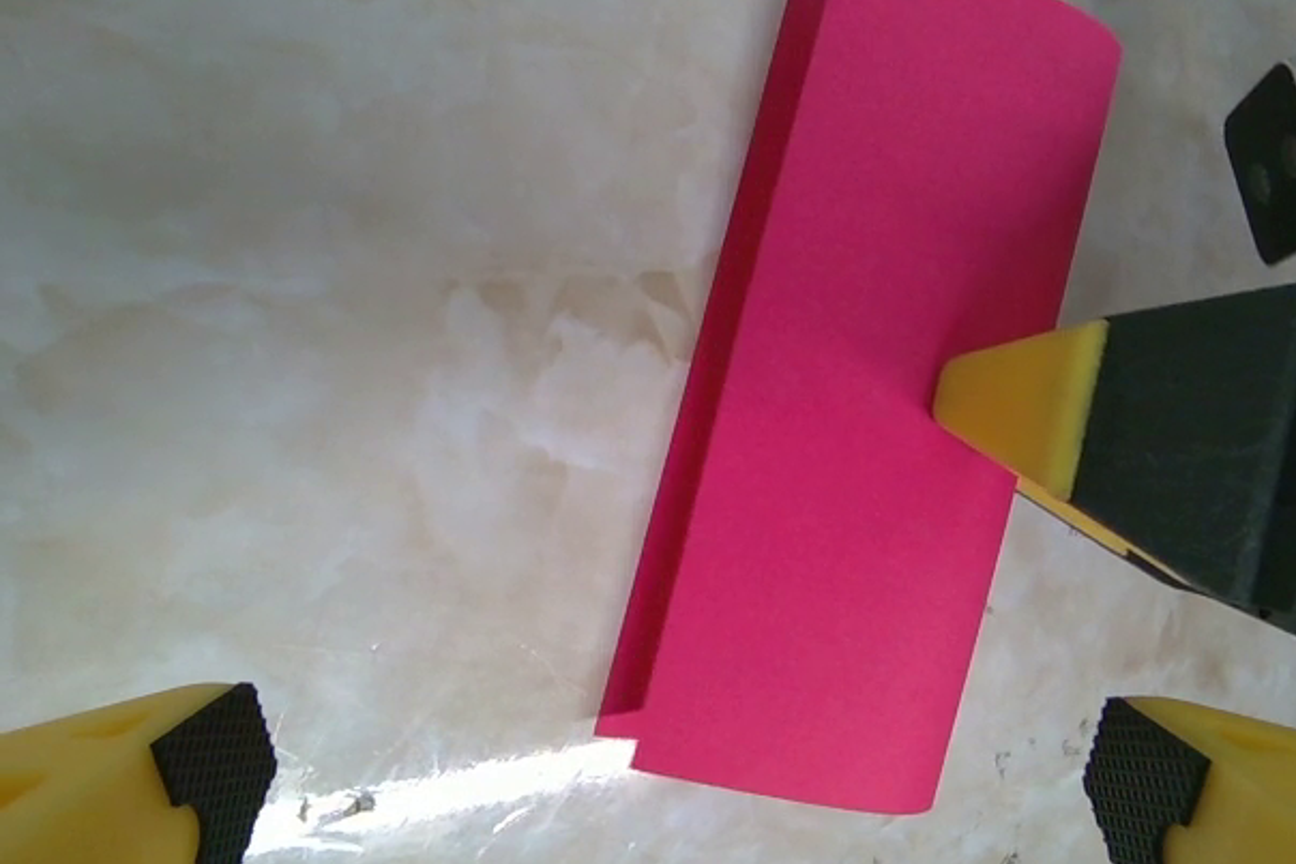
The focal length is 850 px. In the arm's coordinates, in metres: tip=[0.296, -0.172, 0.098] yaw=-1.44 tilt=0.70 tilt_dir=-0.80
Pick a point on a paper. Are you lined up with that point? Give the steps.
Paper: at (818, 562)
Going straight down, the gripper lands at: (432, 579)
Offset right in the image ~ 0.083 m
Offset up in the image ~ -0.003 m
Image right, in the arm's axes = (cos(yaw), sin(yaw)) = (cos(-1.44), sin(-1.44)) = (0.130, -0.991)
Image up, in the arm's axes = (-sin(yaw), cos(yaw)) = (0.991, 0.130)
Move = offset right * image right + offset up * image up = 0.083 * (0.130, -0.991) + (-0.003) * (0.991, 0.130) = (0.008, -0.083) m
Goal = tip + move = (0.296, -0.172) + (0.008, -0.083) = (0.304, -0.255) m
Length of the move = sqrt(0.008**2 + (-0.083)**2) = 0.083 m
Lined up (within 0.02 m)? 0.083 >= 0.02, so no
